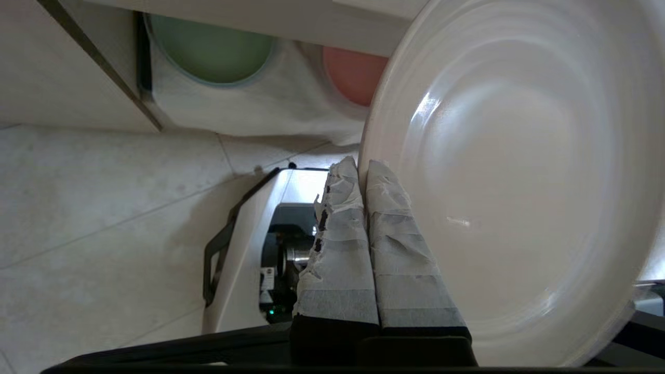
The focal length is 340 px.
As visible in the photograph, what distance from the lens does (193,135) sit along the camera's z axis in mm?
983

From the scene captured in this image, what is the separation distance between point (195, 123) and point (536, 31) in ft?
2.05

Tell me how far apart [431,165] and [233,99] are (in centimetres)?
49.9

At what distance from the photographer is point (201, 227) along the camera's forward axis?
1.01 meters

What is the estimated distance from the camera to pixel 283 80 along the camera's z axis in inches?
24.25

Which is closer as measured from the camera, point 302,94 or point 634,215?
point 634,215

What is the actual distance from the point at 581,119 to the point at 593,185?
4.0 cm

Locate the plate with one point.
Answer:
(519, 177)

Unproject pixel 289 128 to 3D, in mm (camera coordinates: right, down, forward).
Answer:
(-86, -124, 665)

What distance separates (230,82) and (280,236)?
445 millimetres

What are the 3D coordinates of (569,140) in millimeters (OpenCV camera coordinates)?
(128, -28, 182)

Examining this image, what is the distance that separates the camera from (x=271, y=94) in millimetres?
611

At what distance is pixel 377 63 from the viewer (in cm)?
68.4

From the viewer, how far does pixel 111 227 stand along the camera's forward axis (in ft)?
2.99

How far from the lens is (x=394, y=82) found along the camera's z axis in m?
0.13

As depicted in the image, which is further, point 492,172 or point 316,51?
point 316,51

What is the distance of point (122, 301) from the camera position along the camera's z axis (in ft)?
3.07

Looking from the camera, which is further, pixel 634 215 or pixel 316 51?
pixel 316 51
